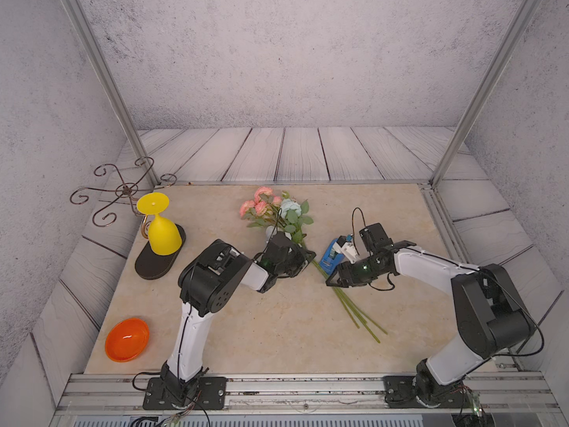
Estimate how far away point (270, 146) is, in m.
1.141
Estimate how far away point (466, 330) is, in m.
0.489
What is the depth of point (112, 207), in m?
0.743
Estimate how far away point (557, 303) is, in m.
0.736
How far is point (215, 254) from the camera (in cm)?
60.3
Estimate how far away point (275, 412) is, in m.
0.720
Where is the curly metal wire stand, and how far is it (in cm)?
(129, 190), 78.3 cm
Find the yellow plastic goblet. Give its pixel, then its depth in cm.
(164, 238), 78.1 cm
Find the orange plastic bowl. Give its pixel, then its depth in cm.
(128, 339), 81.5 cm
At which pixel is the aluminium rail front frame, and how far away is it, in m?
(252, 400), 0.738 m
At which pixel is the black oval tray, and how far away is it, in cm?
(141, 258), 99.2 cm
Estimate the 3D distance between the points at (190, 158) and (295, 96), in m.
0.485
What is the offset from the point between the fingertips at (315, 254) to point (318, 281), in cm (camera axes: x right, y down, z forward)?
0.3, 7.9, -4.7
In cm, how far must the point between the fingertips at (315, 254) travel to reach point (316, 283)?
9.8
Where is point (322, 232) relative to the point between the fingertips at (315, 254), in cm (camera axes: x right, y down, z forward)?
3.7, -6.5, 8.6
